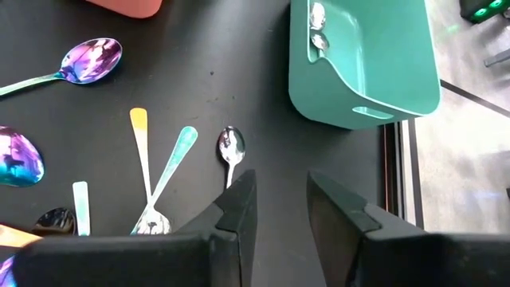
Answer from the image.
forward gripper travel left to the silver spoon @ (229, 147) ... 21.2 cm.
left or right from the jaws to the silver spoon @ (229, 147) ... Left.
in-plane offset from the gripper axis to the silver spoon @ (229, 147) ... Left 4.3 cm; down 6.7 cm.
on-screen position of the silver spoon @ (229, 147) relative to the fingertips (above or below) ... Above.
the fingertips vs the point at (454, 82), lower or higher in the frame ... Lower.
